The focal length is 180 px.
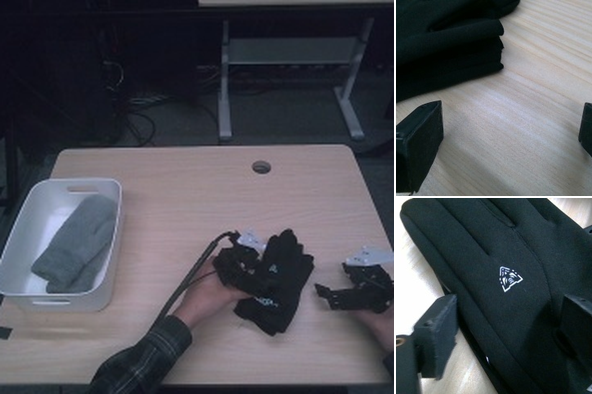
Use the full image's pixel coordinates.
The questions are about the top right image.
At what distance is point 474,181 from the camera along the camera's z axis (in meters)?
0.091

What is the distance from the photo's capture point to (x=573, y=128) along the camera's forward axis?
0.344 feet

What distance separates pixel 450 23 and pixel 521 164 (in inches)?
4.19

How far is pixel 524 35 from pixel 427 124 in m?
0.107

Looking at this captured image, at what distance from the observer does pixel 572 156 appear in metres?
0.097

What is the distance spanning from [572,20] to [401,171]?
0.529 feet

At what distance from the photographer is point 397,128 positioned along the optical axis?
0.197 feet

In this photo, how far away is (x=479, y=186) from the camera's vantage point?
90 millimetres

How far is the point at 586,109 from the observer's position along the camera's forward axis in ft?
0.276

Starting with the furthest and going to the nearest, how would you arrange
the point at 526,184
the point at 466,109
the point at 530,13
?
the point at 530,13
the point at 466,109
the point at 526,184

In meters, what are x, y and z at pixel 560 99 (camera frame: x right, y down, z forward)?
(0.043, 0.001, 0.114)

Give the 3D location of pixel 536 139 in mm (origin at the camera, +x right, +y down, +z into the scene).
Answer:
(25, 24, 102)

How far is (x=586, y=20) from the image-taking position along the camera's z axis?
0.493ft

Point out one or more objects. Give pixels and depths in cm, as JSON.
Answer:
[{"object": "gloves", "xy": [402, 53], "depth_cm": 10.0}]

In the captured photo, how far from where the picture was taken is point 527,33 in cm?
14.3

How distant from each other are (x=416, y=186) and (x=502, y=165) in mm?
46

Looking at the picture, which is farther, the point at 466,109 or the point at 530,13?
the point at 530,13

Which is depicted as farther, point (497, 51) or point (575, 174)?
point (497, 51)
